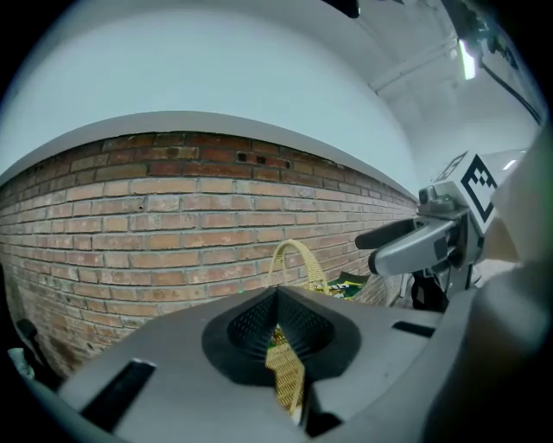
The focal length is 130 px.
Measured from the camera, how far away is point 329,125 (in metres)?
0.46

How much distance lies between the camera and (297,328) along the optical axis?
73mm

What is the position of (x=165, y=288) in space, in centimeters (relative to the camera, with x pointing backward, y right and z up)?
(-32.0, -35.4, -21.3)

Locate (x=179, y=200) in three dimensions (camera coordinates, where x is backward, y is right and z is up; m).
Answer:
(-0.356, -0.304, 0.071)

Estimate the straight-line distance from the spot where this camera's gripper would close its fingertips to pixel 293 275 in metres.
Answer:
0.45

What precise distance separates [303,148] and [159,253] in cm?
65.6

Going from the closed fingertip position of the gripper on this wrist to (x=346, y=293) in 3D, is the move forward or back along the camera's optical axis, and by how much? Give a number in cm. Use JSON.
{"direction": "forward", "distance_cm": 9.9}

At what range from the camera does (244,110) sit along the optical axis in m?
0.30

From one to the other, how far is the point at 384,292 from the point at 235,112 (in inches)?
69.42

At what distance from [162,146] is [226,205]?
31.3 cm

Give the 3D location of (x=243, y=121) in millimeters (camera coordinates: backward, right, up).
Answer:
(-325, -95, 299)

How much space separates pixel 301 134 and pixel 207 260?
20.79 inches

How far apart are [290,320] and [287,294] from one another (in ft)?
0.06

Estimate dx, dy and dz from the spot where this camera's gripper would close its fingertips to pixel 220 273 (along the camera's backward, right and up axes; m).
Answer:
(-0.293, -0.191, -0.119)

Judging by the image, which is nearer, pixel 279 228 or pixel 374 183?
pixel 279 228

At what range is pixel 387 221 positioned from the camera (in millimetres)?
1005

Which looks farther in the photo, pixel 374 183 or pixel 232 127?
pixel 374 183

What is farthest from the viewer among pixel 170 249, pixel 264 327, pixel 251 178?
pixel 251 178

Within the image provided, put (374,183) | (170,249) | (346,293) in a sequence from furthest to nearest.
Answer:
(374,183), (170,249), (346,293)

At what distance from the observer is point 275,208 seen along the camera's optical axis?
19.71 inches

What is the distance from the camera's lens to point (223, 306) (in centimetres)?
7.0

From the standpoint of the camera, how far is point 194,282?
36.5 cm

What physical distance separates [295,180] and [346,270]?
58.0cm

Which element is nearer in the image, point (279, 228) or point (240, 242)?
point (240, 242)

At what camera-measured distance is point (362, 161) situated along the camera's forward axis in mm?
573

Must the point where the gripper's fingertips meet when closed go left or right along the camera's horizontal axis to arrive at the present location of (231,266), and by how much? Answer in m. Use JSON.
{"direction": "left", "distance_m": 0.159}

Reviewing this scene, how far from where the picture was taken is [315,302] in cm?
7.1
